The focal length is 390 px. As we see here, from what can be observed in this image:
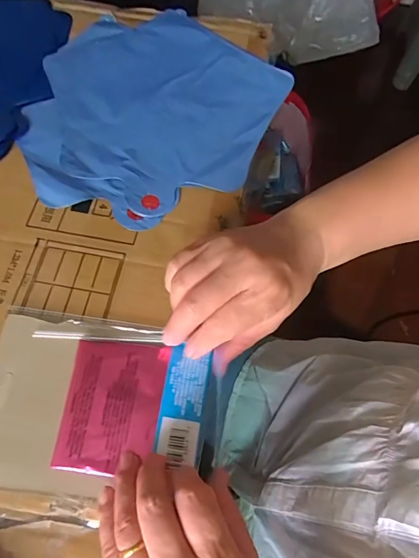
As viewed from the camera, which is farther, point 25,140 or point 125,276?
point 25,140

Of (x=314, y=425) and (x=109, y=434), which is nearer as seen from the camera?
(x=109, y=434)

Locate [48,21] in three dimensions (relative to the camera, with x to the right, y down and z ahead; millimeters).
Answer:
(-176, -274, 468)

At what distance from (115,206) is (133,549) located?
25.8cm

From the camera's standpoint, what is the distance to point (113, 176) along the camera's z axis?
14.08 inches

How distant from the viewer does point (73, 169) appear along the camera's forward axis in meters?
0.359

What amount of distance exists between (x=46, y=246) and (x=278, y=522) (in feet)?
0.994

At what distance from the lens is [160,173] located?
36.3 cm

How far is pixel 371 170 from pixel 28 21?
0.407 meters

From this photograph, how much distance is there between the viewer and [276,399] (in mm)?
444

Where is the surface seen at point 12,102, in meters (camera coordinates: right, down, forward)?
(-0.187, -0.163, 0.399)

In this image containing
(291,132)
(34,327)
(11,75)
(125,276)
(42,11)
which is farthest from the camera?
(291,132)

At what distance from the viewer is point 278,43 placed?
64.82 inches

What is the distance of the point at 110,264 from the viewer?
31.9cm

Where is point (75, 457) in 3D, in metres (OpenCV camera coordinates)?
(-0.087, 0.117, 0.241)

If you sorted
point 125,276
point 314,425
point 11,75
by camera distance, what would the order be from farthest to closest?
point 11,75 → point 314,425 → point 125,276

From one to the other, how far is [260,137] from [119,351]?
255mm

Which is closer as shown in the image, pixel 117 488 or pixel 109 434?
pixel 117 488

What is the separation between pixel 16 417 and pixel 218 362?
142 mm

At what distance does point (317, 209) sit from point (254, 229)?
1.98 inches

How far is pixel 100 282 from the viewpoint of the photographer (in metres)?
0.310

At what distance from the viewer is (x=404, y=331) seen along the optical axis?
69.1 cm

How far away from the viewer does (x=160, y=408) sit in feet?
0.836
